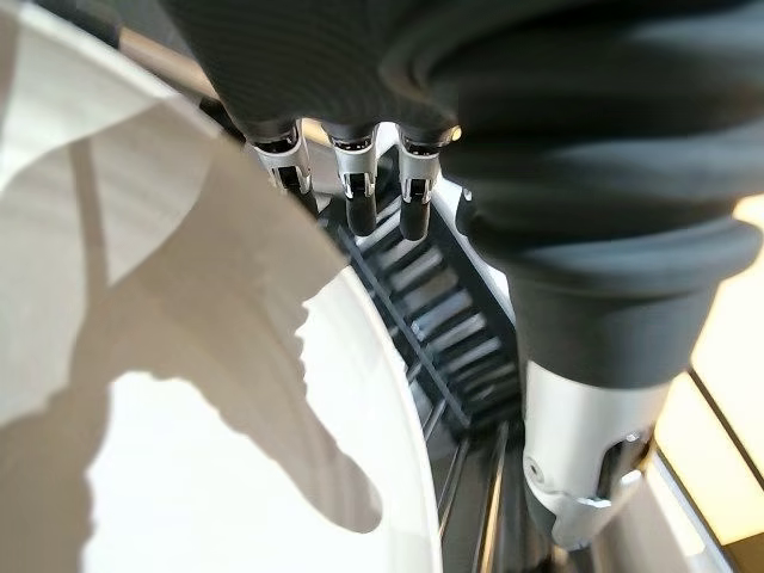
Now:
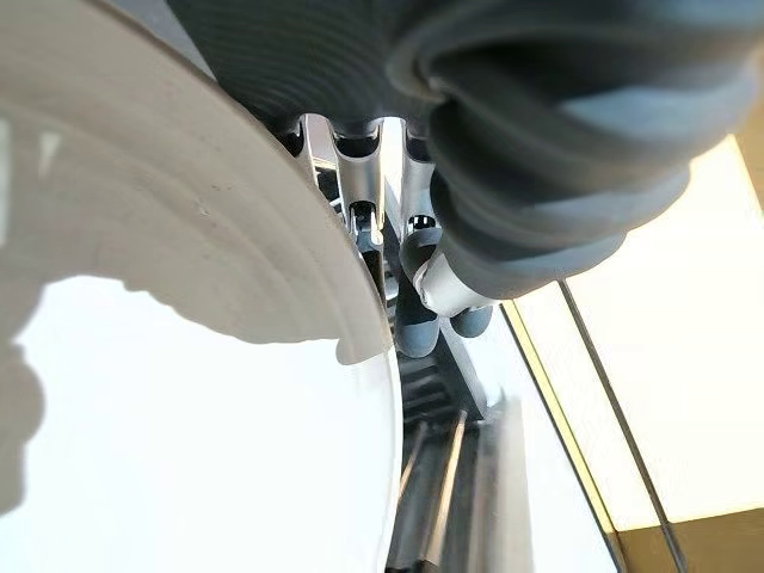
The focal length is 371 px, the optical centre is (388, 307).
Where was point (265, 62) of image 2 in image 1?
on the gripper
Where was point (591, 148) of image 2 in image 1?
on the gripper
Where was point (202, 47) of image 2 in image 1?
on the gripper
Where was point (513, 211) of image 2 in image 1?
on the gripper
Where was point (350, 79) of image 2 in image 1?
on the gripper
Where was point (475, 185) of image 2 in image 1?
on the gripper
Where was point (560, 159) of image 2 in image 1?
on the gripper
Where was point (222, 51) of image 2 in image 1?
on the gripper
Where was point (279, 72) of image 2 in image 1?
on the gripper
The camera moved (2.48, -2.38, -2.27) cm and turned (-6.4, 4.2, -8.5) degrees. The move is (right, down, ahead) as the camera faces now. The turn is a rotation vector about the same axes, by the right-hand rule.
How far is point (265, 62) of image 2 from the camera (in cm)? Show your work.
Match in image 1: it moves with the camera, so can't triangulate
Estimated depth ≈ 7.0 cm
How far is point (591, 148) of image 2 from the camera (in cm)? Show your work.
Match in image 1: it moves with the camera, so can't triangulate
Estimated depth ≈ 4.8 cm
